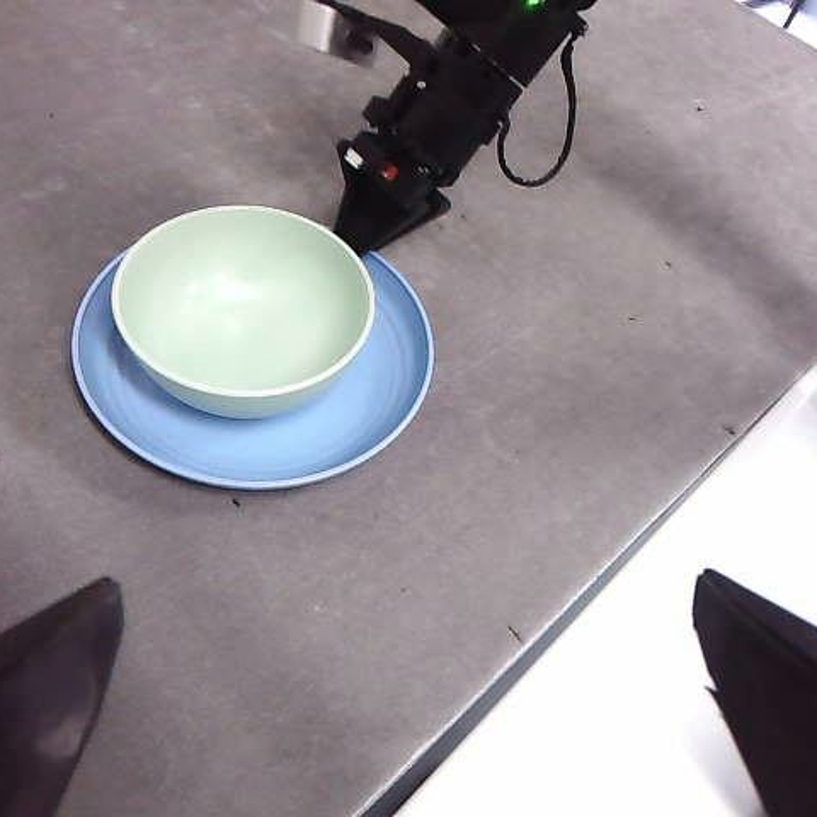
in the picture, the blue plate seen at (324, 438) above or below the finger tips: above
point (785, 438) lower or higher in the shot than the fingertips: higher
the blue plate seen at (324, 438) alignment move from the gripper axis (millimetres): left: 50, down: 96
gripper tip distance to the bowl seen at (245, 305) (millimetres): 381
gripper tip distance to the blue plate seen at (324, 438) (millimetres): 315
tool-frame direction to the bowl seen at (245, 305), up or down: down
